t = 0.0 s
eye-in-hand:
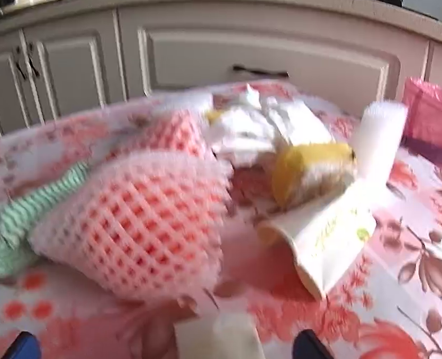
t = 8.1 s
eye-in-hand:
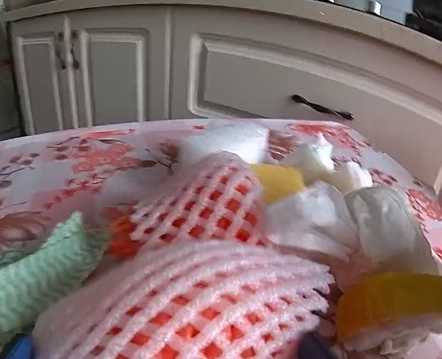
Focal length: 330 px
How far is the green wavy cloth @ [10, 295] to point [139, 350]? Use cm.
roughly 8 centimeters

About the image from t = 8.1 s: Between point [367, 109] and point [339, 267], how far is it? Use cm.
51 centimeters or so.

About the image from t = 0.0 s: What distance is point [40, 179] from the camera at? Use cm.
It's 30 centimeters away.

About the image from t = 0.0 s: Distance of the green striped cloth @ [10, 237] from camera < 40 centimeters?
Yes

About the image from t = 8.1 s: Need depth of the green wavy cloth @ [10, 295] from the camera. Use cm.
Somewhere near 12 centimeters.

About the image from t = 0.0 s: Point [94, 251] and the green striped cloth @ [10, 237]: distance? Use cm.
Roughly 7 centimeters.

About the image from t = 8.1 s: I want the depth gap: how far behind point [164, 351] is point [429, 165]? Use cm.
Around 46 centimeters deeper.

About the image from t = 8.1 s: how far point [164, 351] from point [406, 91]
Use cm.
61 centimeters or so.

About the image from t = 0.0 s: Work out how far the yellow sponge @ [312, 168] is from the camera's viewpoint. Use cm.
It's roughly 23 centimeters from the lens.

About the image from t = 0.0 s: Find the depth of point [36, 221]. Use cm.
18 centimeters, roughly.

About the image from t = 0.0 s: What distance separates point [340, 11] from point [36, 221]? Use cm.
It comes to 65 centimeters.

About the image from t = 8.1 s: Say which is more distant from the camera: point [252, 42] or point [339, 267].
Point [252, 42] lies farther out.

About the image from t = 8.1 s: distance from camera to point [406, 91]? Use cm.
Looks like 53 centimeters.

